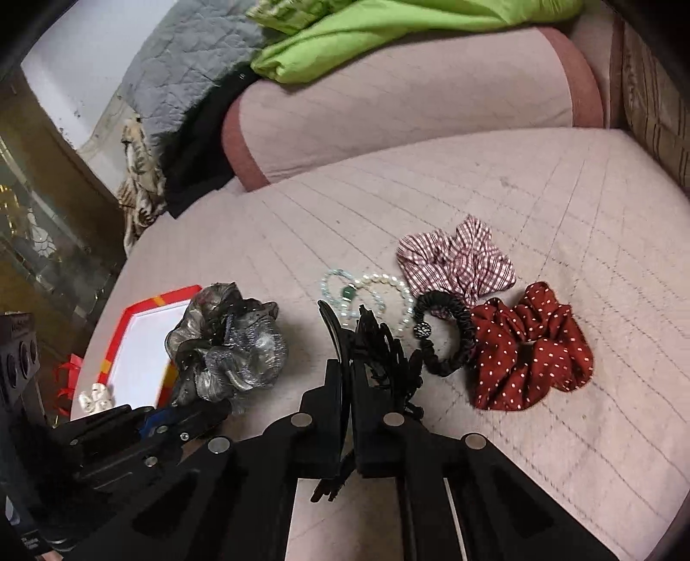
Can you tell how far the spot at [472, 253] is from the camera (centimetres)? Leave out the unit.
18.1
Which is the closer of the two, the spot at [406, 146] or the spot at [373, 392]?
spot at [373, 392]
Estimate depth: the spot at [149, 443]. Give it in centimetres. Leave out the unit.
9.0
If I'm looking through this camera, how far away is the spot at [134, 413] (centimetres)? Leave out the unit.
12.7
